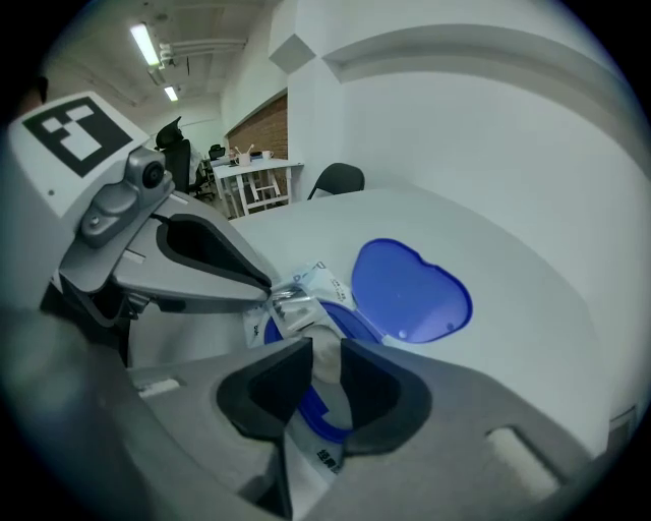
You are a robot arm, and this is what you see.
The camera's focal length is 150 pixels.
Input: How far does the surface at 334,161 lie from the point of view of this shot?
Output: 0.986 metres.
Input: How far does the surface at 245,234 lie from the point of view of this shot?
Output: 0.248 metres.
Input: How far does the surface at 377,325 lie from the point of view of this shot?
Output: 0.114 metres.
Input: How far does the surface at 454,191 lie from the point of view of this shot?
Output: 0.522 metres.
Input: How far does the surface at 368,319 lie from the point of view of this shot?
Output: 0.117 metres.
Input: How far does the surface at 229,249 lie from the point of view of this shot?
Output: 0.106 metres.
